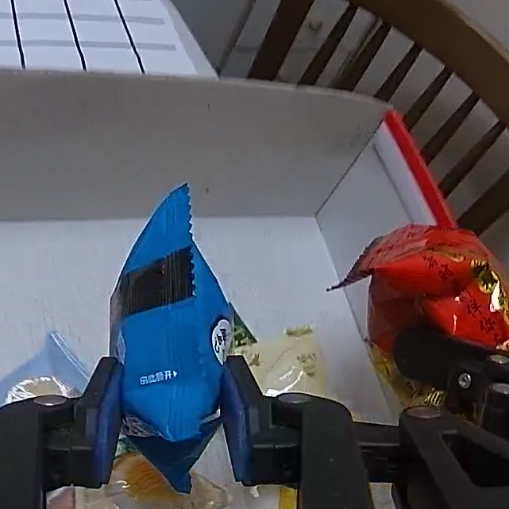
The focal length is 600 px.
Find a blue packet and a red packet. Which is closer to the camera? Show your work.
Blue packet: at (170, 311), depth ≈ 13.5 cm
Red packet: at (430, 275), depth ≈ 18.2 cm
Compare the depths: 13.5 < 18.2
Answer: blue packet
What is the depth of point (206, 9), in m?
0.900
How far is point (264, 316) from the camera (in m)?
0.358
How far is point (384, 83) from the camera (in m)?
0.829
